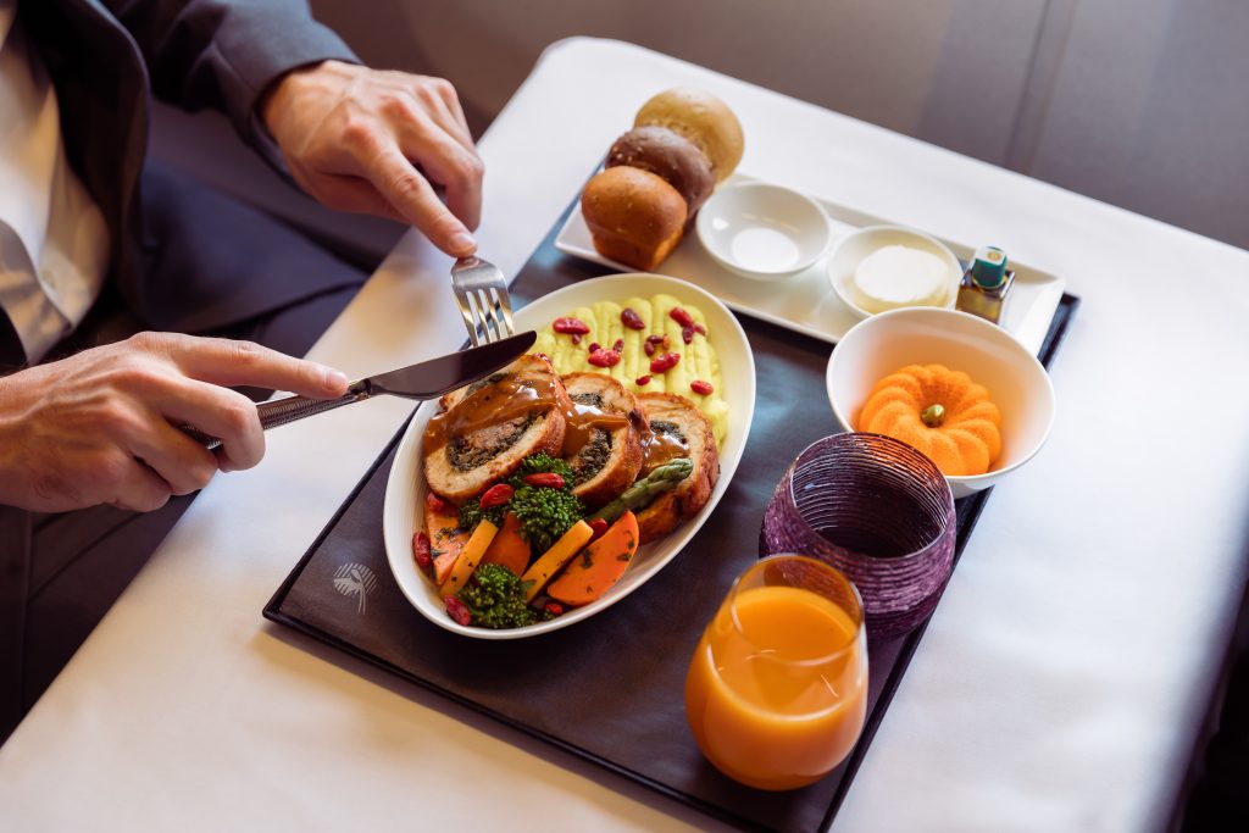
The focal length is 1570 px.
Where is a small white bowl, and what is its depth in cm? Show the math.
Pixel: (951, 353)
Edge pixels: (842, 337), (1052, 415)
Size in pixels = sqrt((1052 - 842)**2 + (415 - 337)**2) = 224 px
Actual size ~ 11.3 cm
Distance = focal length * actual size / size in pixels = 1570 * 11.3 / 224 = 79.2 cm
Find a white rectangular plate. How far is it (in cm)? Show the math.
Pixel: (814, 283)
Edge pixels: (555, 246), (1056, 306)
Size in pixels = sqrt((1056 - 555)**2 + (306 - 246)**2) = 505 px
Actual size ~ 28.0 cm
Distance = focal length * actual size / size in pixels = 1570 * 28.0 / 505 = 87.0 cm
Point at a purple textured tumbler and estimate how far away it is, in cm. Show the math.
Pixel: (870, 523)
Edge pixels: (801, 454), (937, 601)
Size in pixels = sqrt((937 - 801)**2 + (601 - 454)**2) = 200 px
Actual size ~ 9.0 cm
Distance = focal length * actual size / size in pixels = 1570 * 9.0 / 200 = 70.7 cm
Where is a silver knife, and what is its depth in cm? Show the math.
Pixel: (397, 382)
Edge pixels: (194, 437), (536, 340)
Size in pixels = sqrt((536 - 194)**2 + (437 - 340)**2) = 355 px
Actual size ~ 17.5 cm
Distance = focal length * actual size / size in pixels = 1570 * 17.5 / 355 = 77.4 cm
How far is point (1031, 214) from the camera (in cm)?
90.2
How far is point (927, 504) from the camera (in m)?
0.695
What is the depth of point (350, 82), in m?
0.890
